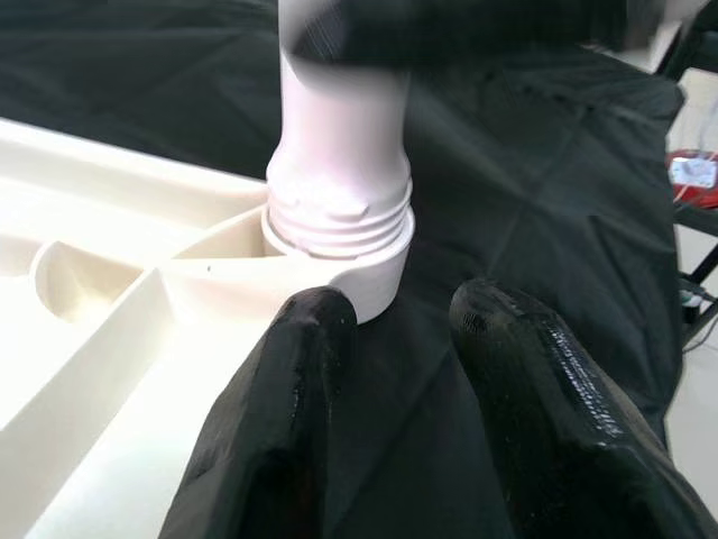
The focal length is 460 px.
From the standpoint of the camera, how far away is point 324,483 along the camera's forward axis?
0.067 meters

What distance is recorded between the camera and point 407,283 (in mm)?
207

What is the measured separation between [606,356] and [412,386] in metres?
0.089

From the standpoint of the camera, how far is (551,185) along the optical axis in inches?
11.01

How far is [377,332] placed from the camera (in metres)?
0.186

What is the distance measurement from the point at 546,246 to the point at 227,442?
214 millimetres

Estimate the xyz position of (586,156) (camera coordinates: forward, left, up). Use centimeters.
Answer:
(31.1, -15.5, 7.8)

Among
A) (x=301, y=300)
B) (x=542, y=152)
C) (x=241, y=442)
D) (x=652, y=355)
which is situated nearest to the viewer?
(x=241, y=442)

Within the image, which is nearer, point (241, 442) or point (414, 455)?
point (241, 442)

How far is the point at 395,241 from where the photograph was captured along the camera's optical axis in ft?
0.530

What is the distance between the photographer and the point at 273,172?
147 millimetres

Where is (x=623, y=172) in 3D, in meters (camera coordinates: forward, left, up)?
(0.301, -0.175, 0.065)

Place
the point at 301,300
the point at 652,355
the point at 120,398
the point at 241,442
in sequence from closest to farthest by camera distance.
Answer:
1. the point at 241,442
2. the point at 301,300
3. the point at 120,398
4. the point at 652,355

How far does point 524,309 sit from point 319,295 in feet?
0.122

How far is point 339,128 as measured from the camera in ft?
0.424

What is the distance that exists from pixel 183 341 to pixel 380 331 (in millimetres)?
75

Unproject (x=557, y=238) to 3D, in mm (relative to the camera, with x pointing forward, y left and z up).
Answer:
(242, -104, 17)

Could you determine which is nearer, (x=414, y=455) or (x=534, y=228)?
(x=414, y=455)

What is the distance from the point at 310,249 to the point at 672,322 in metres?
0.174

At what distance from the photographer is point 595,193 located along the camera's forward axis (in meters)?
0.278

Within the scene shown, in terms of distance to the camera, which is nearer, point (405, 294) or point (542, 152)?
point (405, 294)

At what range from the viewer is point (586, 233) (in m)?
0.247

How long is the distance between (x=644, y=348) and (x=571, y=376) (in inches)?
6.58
